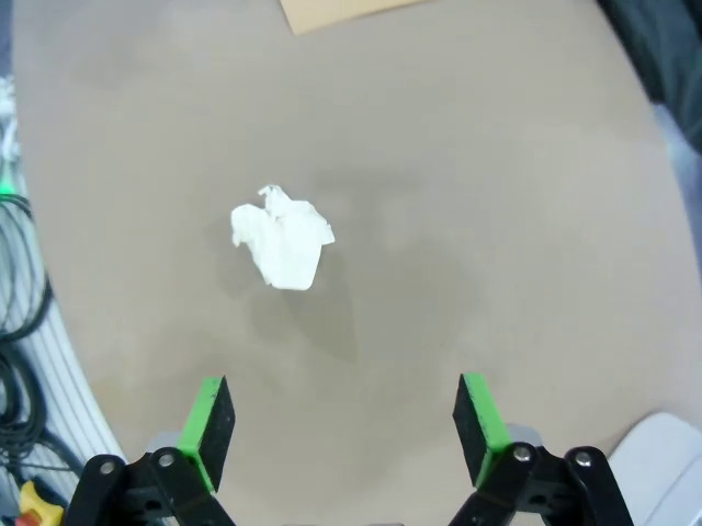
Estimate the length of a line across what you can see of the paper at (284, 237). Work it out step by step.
True size ≈ 5.5 cm
Edges: (254, 263), (316, 212)
Size in pixels = √((316 − 254)² + (263 − 212)²) = 80 px
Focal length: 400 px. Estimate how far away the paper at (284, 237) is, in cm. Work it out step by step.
Distance from the camera = focal length × true size / size in pixels = 400 × 5.5 / 80 = 27.5 cm
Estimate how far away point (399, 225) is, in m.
0.295
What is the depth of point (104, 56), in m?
0.287
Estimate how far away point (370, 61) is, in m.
0.287
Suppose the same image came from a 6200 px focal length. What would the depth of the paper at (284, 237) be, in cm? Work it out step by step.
Distance from the camera = focal length × true size / size in pixels = 6200 × 5.5 / 80 = 426.2 cm
